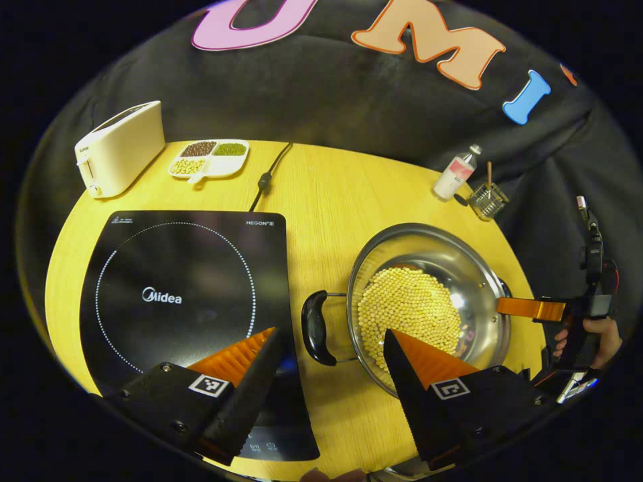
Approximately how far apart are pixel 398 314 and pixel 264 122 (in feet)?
1.599

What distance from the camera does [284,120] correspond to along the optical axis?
40.1 centimetres

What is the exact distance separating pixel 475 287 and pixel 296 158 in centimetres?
41.5

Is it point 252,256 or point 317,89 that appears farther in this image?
point 317,89

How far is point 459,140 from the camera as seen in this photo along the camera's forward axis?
45.2 centimetres

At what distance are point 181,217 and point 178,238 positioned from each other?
3.2 centimetres

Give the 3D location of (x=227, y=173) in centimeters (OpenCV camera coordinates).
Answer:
(-15.8, -12.7, 31.7)

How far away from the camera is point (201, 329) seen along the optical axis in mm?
139

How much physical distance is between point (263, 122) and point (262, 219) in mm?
330

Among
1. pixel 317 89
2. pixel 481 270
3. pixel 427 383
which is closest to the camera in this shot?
pixel 427 383

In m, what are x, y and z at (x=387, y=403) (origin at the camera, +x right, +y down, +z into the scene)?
(0.069, 0.203, 0.162)

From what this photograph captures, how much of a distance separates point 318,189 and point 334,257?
0.153 m

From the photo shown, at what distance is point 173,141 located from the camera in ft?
1.218

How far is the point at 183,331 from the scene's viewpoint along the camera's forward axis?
0.132 meters

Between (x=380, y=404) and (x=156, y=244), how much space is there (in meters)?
0.303

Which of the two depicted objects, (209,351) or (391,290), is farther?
(391,290)

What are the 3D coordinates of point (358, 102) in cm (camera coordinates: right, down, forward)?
(7.4, -34.3, 36.9)

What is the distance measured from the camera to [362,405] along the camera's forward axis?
0.519 feet

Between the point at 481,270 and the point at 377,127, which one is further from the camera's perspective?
the point at 377,127

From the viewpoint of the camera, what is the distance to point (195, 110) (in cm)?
33.1

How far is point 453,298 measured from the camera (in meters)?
0.255

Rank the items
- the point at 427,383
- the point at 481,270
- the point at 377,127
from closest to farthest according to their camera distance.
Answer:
the point at 427,383
the point at 481,270
the point at 377,127

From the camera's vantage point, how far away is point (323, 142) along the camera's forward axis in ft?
1.530
